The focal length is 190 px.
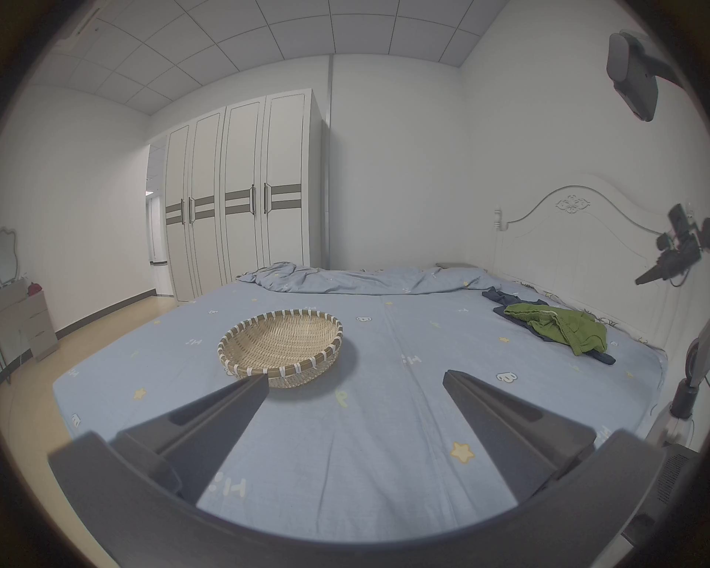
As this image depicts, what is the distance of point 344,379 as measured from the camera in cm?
36.6

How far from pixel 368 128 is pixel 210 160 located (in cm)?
150.7

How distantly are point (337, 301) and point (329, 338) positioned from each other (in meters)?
0.362

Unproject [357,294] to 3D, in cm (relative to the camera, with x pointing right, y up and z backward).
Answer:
(1.0, -5.3, -91.5)

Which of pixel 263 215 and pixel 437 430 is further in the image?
pixel 263 215

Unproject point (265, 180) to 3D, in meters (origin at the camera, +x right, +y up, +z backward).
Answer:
(-0.685, 0.788, -1.283)

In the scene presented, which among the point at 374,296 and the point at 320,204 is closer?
the point at 374,296

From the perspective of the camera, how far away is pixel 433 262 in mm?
1931

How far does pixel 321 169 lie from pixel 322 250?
2.672ft

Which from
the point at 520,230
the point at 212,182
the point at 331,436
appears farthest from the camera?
the point at 212,182

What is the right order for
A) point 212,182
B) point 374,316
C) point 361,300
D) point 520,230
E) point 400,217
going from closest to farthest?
point 374,316 < point 361,300 < point 520,230 < point 212,182 < point 400,217

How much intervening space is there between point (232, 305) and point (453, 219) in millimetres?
2044

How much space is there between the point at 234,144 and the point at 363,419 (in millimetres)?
1920

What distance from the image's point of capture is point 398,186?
5.744 feet

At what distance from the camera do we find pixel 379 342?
1.661 ft

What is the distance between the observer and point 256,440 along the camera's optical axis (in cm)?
21.7

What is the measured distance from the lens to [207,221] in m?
1.354

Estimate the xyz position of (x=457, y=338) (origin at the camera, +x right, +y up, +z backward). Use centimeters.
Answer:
(30.1, -16.1, -51.1)

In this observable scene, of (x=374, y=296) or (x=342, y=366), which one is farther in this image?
(x=374, y=296)

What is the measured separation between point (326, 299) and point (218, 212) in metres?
1.312

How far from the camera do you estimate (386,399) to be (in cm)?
31.7

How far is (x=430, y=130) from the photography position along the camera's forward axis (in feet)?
5.148

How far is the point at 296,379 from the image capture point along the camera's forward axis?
11.36 inches
